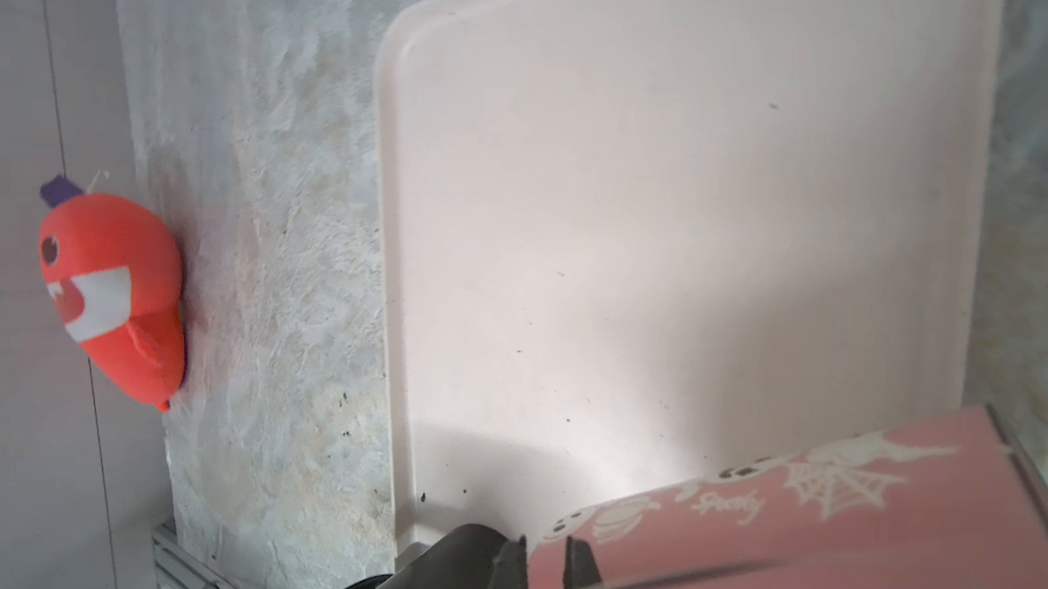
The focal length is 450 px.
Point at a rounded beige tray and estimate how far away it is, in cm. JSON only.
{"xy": [687, 113], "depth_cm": 18.4}
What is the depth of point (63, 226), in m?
0.374
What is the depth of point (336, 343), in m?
0.334
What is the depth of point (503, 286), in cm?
24.2
